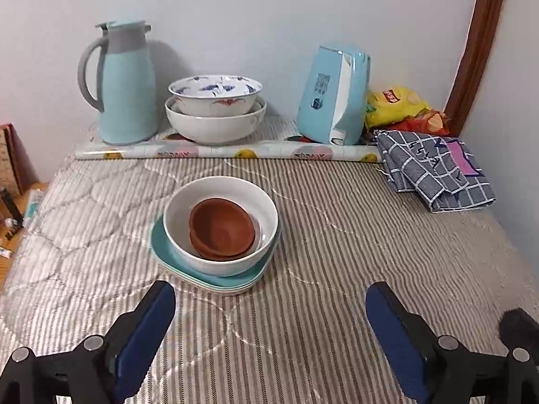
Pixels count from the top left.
Before I pick it up, is the small brown bowl seen at (222, 231) wider than 4 centimeters? Return a boolean. -> True
Give me the range from the camera to the white bowl seen at (248, 195). (in cm) No need to be exact. -> 33
So how far away from us is the teal plate seen at (238, 283) in this picture? (in cm) No need to be exact. -> 29
